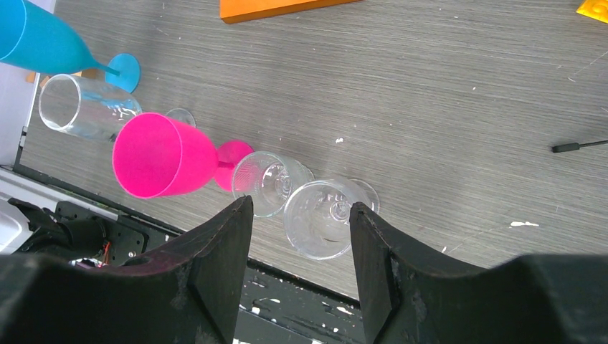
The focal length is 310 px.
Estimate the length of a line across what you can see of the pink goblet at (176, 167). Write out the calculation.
Actual size ≈ 7.1 cm
Endpoints: (167, 195), (190, 126)
Size in the image = sqrt((190 - 167)^2 + (195 - 126)^2) = 73 px
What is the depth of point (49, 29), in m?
0.38
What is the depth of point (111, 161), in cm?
52.1
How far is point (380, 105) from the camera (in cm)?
39.6
